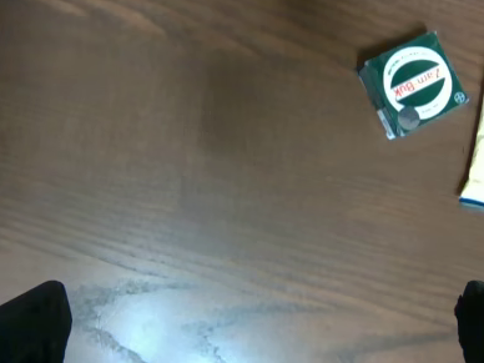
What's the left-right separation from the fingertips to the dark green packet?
Around 4.4 inches to the right.

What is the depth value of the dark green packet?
About 11.9 inches from the camera.

